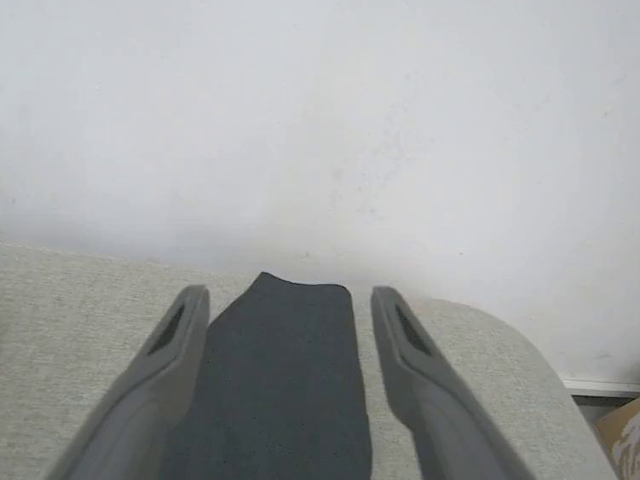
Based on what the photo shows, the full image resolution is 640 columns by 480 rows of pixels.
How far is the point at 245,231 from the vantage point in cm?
41.0

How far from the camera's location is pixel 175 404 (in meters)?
0.082

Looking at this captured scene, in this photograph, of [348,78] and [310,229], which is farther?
[310,229]

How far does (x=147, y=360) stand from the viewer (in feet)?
0.269

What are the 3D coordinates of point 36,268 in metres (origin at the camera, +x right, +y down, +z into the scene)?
(-0.165, 0.016, 0.231)

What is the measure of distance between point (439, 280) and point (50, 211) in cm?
40.6

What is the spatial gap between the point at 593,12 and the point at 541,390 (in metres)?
0.273

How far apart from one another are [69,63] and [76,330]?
201mm

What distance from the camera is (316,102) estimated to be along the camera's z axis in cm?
33.5

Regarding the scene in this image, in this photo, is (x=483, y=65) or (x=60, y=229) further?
(x=60, y=229)

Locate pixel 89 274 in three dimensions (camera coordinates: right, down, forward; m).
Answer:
(-0.138, 0.020, 0.242)

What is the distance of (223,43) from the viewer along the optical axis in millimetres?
300

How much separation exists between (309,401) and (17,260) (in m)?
0.188

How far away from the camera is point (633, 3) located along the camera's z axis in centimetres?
31.2

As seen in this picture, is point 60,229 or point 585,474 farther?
point 60,229

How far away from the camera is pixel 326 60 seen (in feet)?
1.034

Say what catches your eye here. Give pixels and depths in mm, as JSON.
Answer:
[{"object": "straight sleeve", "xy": [276, 417], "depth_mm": 212}]

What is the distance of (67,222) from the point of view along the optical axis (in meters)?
0.383
